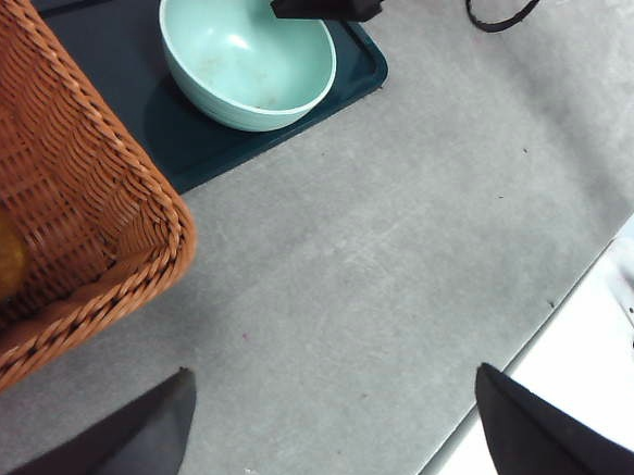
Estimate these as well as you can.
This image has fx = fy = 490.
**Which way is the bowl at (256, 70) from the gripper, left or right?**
Confirmed: left.

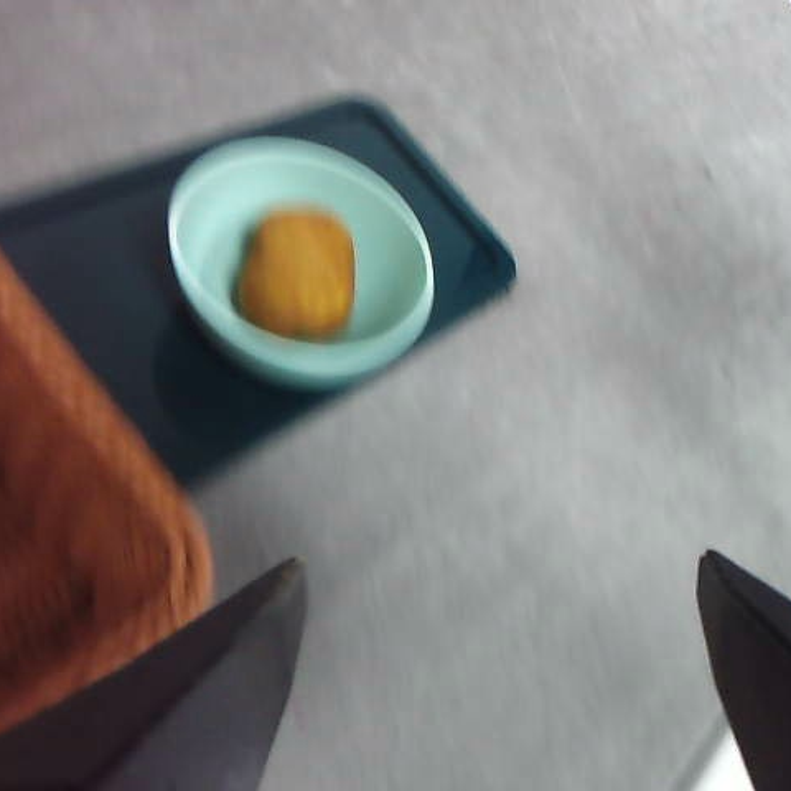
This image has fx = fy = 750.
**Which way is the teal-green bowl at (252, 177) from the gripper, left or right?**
Confirmed: left.

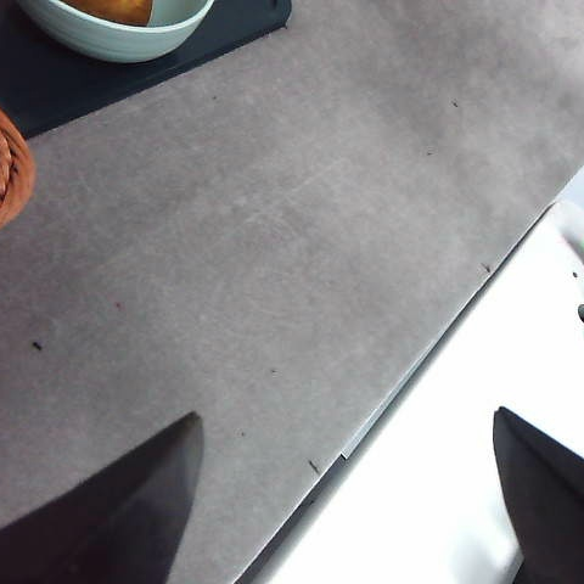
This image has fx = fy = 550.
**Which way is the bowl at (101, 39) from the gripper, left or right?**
Confirmed: left.

